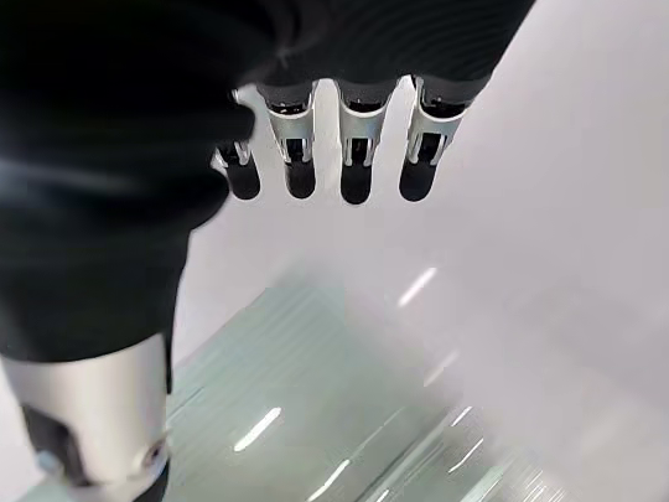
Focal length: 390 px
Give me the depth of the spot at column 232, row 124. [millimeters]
around 74 mm
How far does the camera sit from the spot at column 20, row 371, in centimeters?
around 7.7 cm
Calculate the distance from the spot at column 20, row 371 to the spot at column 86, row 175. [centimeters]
around 5.1 cm
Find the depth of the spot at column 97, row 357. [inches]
around 3.5 in
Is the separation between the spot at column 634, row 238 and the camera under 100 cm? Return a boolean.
true
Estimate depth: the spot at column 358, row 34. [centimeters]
around 8.3 cm
